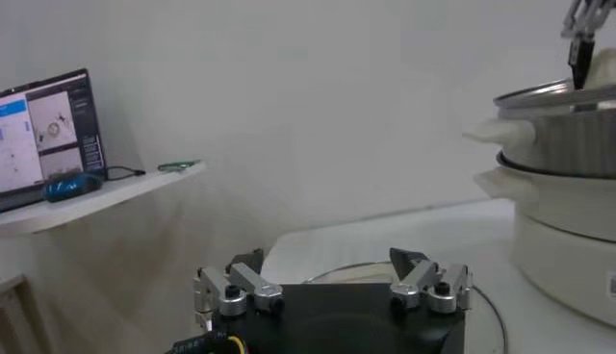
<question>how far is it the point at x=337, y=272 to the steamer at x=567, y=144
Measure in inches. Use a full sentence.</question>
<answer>The actual distance between the point at x=337, y=272 and the steamer at x=567, y=144 is close to 13.6 in.</answer>
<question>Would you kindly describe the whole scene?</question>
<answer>A black gripper with silver metal joints is in the foreground, in front of a white table against a plain wall. On the left, a laptop with its screen on sits on a wall shelf beside a mouse. On the right is a stacked pot that looks like a steamer, with part of another robotic gripper above it.</answer>
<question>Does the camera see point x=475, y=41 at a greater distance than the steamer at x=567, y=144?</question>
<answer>Yes</answer>
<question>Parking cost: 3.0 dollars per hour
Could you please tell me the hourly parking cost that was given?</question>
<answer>3.0 dollars per hour</answer>
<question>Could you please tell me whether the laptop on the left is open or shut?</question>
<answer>It is open.</answer>
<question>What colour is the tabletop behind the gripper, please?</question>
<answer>White</answer>
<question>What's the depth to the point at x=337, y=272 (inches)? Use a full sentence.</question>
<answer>Measured from the camera, the point at x=337, y=272 is 19.9 in away.</answer>
